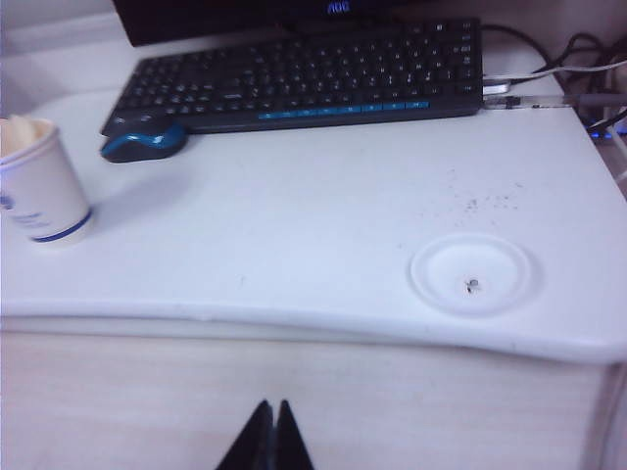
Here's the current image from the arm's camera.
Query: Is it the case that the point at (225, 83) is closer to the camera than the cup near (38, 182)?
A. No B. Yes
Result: A. No
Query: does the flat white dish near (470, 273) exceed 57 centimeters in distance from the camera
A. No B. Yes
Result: A. No
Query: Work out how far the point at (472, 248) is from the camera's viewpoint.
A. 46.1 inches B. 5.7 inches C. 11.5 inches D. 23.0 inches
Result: C. 11.5 inches
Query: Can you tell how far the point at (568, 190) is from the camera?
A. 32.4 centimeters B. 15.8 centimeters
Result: A. 32.4 centimeters
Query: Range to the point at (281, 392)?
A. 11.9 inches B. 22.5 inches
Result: A. 11.9 inches
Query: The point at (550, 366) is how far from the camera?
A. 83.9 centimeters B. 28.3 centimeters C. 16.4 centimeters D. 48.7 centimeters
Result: B. 28.3 centimeters
